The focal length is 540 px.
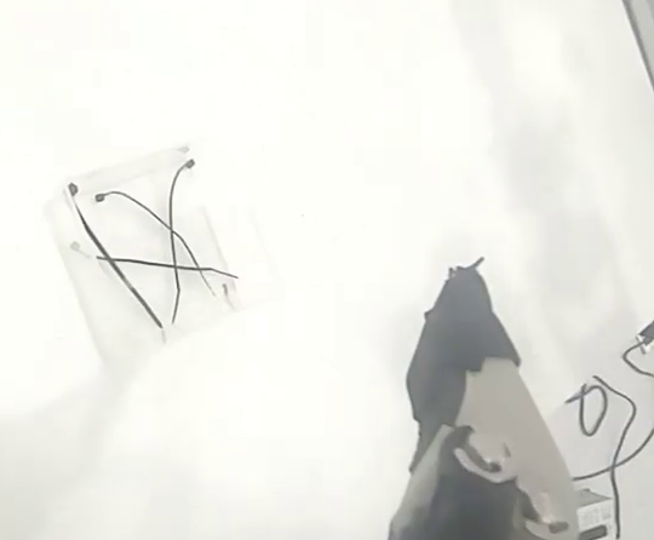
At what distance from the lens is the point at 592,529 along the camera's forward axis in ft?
5.371

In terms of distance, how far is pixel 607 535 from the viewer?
1.727 metres

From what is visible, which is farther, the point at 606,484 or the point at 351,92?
the point at 606,484

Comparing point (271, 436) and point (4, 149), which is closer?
point (4, 149)

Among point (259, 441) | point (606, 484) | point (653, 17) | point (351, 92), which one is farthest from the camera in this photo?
point (653, 17)

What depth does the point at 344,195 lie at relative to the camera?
0.387 m

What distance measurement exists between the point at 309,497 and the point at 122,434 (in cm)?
13.0

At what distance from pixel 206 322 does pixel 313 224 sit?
0.103 meters

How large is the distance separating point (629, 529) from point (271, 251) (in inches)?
70.97

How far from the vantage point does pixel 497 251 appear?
47.9cm

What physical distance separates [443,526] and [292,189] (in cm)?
29.4

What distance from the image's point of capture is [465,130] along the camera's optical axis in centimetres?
47.0

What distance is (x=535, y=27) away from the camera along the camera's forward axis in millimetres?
538

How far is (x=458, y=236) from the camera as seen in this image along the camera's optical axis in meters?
0.453

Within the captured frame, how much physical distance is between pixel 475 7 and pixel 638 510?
1745 mm

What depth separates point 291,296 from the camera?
351 mm

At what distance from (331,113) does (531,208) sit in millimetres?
209

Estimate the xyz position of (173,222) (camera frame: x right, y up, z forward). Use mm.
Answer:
(-91, 28, 302)

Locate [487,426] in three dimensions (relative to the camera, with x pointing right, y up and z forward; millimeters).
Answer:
(24, -26, 101)

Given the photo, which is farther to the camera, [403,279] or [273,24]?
[403,279]

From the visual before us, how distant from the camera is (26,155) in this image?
251 millimetres

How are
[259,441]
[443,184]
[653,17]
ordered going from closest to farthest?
[259,441], [443,184], [653,17]

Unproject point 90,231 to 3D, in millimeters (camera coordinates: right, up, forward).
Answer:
(-129, 21, 269)
